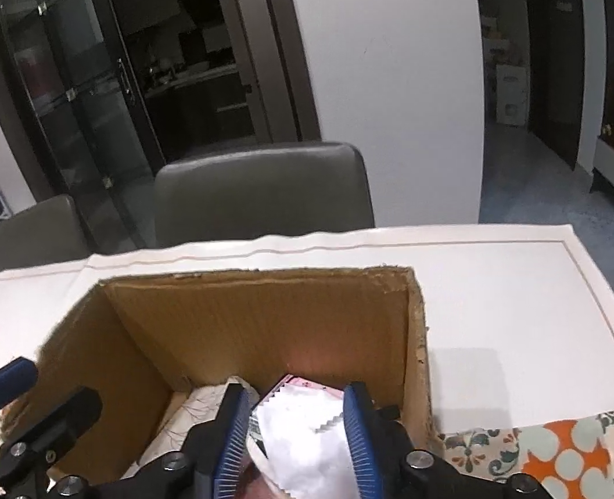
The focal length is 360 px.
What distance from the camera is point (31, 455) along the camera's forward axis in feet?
0.256

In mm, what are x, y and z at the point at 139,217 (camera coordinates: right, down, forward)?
(-863, -186, 1720)

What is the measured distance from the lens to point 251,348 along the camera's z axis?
0.245m

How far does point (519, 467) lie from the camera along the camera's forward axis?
20.2 centimetres

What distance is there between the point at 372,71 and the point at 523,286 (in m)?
0.943

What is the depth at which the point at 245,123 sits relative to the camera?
10.269 ft

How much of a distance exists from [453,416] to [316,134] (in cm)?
112.4

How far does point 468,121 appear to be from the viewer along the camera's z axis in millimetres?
1106

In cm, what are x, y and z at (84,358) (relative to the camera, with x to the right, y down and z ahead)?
(-16.2, 7.4, 21.6)

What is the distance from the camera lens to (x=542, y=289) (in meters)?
0.344

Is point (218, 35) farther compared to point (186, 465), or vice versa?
point (218, 35)

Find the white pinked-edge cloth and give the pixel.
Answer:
[319,465]

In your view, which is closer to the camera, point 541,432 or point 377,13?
point 541,432

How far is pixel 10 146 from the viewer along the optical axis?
1329mm

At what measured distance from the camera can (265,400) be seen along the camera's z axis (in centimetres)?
21.9

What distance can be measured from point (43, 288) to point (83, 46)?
48.63 inches

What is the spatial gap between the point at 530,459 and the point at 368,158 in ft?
3.807

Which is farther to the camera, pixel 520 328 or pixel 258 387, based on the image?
pixel 520 328
